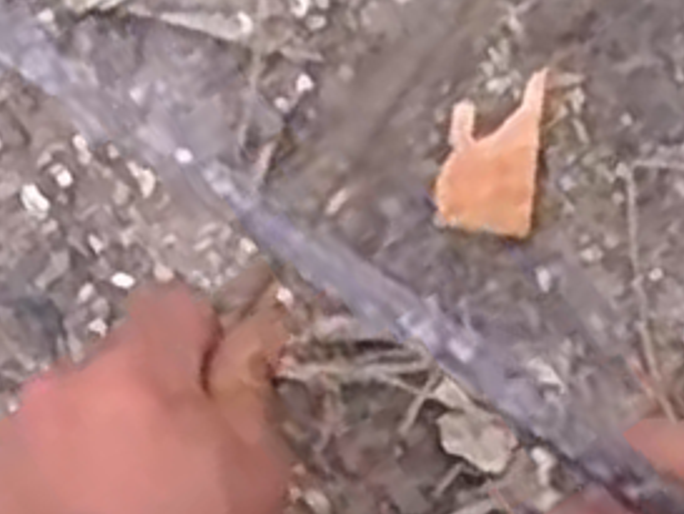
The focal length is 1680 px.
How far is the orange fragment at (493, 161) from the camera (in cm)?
58.4
